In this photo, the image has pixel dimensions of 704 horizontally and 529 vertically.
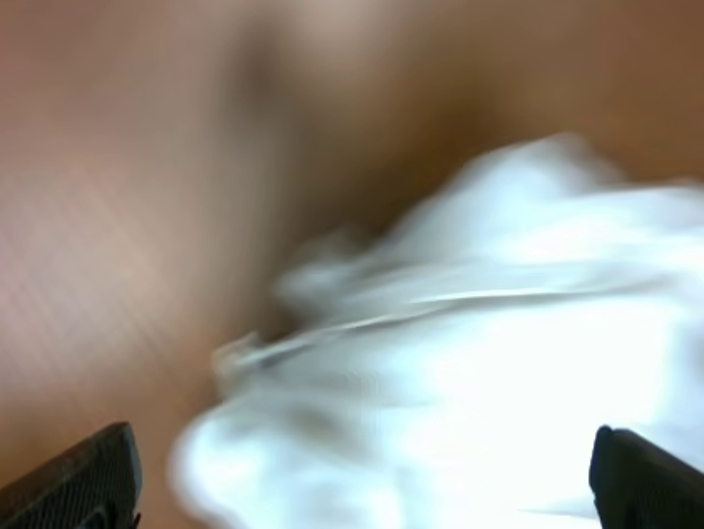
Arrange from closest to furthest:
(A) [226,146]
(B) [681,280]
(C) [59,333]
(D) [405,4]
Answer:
1. (B) [681,280]
2. (D) [405,4]
3. (A) [226,146]
4. (C) [59,333]

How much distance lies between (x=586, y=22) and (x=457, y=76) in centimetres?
6.5

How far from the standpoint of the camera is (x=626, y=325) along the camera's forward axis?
0.798 ft

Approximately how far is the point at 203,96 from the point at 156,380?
0.513ft

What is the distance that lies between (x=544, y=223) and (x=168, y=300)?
7.88 inches

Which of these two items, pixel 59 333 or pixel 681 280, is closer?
pixel 681 280

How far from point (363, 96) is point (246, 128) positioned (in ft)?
0.212

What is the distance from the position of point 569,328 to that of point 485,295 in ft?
0.134

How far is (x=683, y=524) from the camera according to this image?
0.069 meters

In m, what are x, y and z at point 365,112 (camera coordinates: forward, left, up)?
(0.275, -0.007, 0.077)

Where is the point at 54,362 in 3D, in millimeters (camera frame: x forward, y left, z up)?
(315, 168, -55)

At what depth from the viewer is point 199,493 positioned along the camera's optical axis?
0.294 metres

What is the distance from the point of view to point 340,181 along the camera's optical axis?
0.278 meters

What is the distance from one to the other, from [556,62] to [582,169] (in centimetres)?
5.3

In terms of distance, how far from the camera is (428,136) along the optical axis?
0.877ft

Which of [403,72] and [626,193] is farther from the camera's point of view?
[403,72]

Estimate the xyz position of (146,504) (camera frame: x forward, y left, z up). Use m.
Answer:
(0.303, 0.112, -0.131)

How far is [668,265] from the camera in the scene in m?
0.243

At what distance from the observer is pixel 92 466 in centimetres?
8.0

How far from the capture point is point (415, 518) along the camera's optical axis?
26.6cm

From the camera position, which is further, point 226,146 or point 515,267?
point 226,146

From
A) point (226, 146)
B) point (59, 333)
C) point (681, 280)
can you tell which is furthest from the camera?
point (59, 333)

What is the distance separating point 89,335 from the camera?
31.0 centimetres
